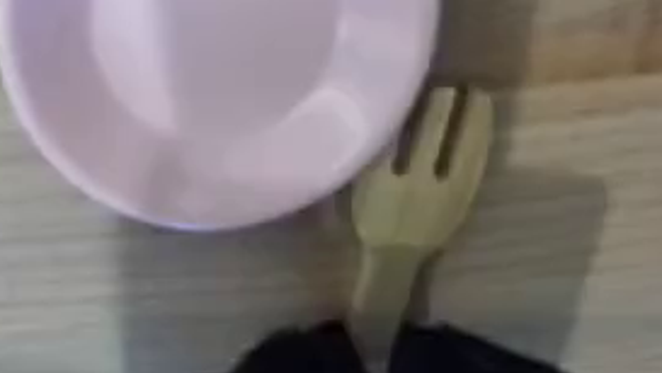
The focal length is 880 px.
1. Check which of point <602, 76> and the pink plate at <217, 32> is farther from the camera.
point <602, 76>
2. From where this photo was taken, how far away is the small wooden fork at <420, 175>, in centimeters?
19.8 cm
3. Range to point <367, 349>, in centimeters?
20.8 cm
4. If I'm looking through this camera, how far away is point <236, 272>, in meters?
0.197 m
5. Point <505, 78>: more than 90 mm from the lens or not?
yes
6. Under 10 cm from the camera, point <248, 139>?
no
